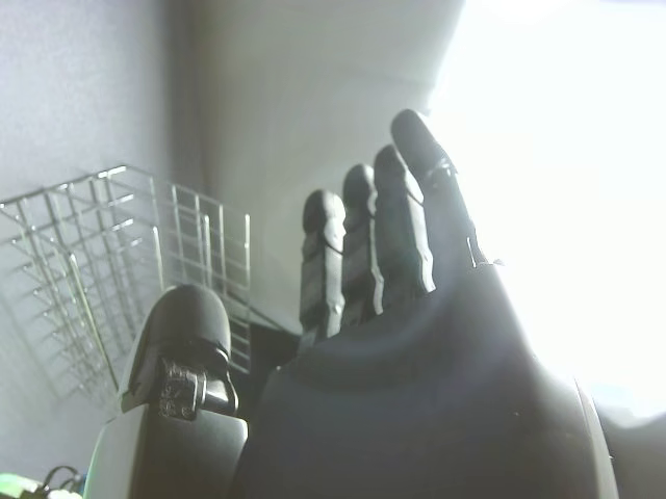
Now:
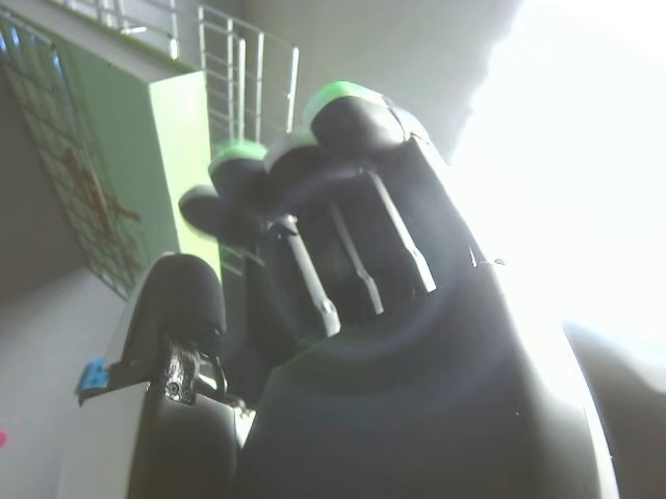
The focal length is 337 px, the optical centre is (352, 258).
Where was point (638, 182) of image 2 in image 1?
[548, 255]
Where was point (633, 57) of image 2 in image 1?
[515, 169]
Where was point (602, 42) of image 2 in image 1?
[489, 160]
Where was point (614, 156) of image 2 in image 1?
[523, 238]
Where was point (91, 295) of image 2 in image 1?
[86, 413]
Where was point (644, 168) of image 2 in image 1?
[550, 244]
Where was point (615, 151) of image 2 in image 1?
[523, 234]
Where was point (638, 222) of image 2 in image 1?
[559, 285]
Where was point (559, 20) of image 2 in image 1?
[453, 149]
